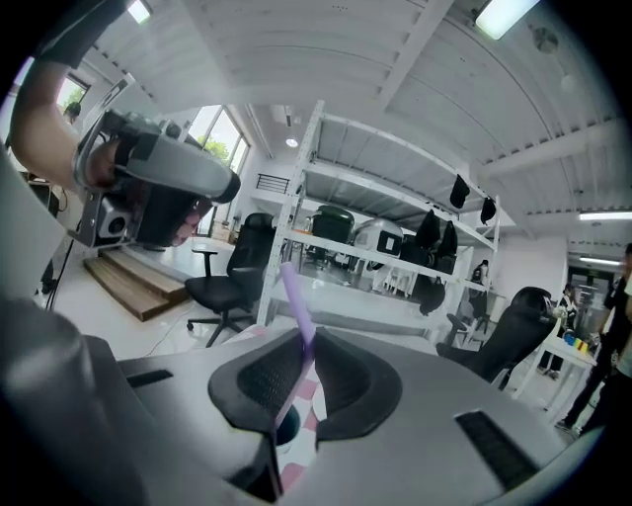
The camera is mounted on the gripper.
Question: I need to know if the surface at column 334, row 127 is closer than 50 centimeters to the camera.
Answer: nope

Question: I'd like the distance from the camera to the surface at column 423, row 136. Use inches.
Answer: 53.0 inches

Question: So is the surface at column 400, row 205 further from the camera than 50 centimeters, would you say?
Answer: yep

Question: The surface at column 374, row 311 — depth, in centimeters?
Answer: 96.1 centimeters

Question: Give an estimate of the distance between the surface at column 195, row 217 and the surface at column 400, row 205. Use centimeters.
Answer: 121.5 centimeters

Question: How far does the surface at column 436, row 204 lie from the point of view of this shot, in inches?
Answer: 58.1 inches

